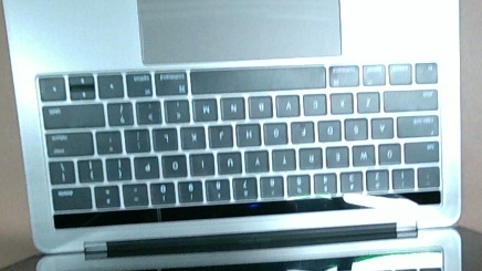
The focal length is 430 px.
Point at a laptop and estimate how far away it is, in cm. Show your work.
Position in the image: (236, 87)
Edge pixels: (15, 91), (458, 86)
Size in pixels = sqrt((458 - 15)**2 + (91 - 86)**2) = 443 px
Physical size ~ 30.1 cm
Distance = focal length * physical size / size in pixels = 430 * 30.1 / 443 = 29.2 cm
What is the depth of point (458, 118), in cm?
30.5
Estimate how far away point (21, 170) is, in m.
0.29
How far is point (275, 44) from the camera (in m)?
0.29
